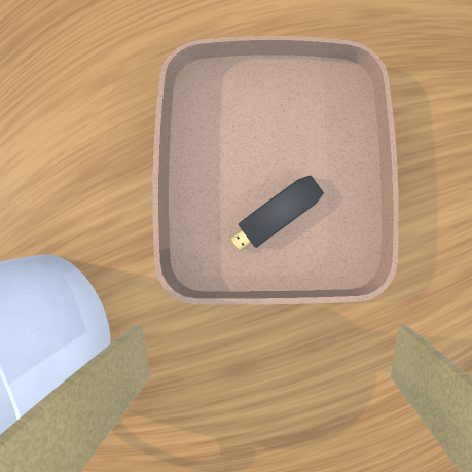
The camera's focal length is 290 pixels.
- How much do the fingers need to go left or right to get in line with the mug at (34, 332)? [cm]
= left: 9.5
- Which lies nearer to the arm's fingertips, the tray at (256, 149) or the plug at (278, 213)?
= plug
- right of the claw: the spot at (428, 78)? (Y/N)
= Y
